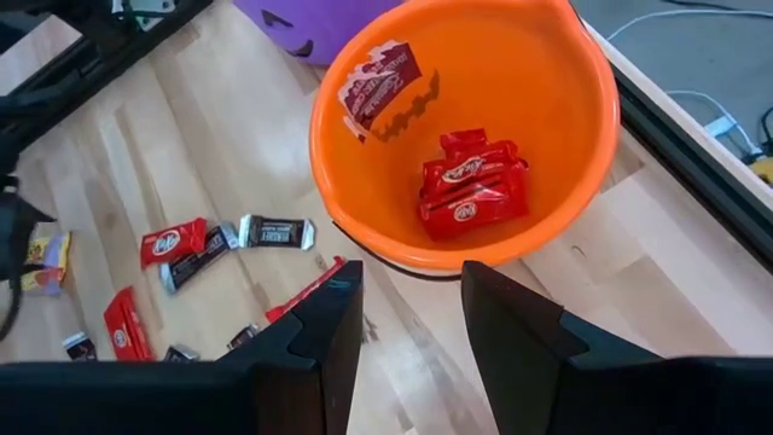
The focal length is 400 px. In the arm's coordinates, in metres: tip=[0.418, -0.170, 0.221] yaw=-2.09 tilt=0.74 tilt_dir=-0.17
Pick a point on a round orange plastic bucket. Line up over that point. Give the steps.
Round orange plastic bucket: pixel (498, 61)
Where the gripper would land: (481, 325)
Offset right in the picture ≈ 0.031 m
Offset up in the picture ≈ 0.164 m
Picture right, in the arm's axes = (cos(yaw), sin(yaw)) = (cos(-2.09), sin(-2.09)) = (-0.496, -0.868)
Picture up, in the arm's axes = (-sin(yaw), cos(yaw)) = (0.868, -0.496)
Move = offset right × picture right + offset up × picture up = 0.031 × (-0.496, -0.868) + 0.164 × (0.868, -0.496) = (0.127, -0.108) m
New position = tip + move = (0.418, -0.170) + (0.127, -0.108) = (0.545, -0.278) m
Length of the move = √(0.127² + (-0.108)²) = 0.167 m
Lined up to begin with (within 0.02 m)? 0.167 ≥ 0.02, so no
